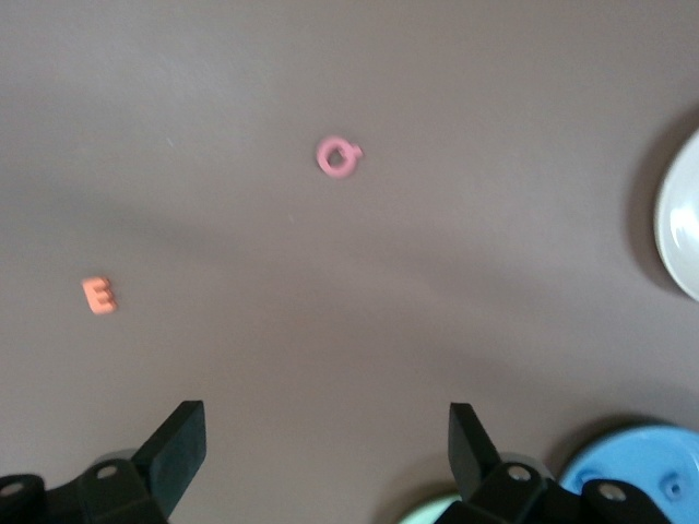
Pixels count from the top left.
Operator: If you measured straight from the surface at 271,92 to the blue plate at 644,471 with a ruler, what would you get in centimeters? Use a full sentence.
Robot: The 3D distance between the surface at 271,92 and the blue plate at 644,471 comes to 54.2 centimeters.
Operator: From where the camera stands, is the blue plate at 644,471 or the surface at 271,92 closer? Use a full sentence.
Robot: In this photo, of the blue plate at 644,471 and the surface at 271,92, the one closer to the camera is the surface at 271,92.
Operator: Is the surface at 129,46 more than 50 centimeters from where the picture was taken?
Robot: no
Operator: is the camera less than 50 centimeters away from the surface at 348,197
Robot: yes
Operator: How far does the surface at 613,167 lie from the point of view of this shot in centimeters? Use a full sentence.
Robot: The estimated depth of the surface at 613,167 from the camera is 39.5 centimeters.
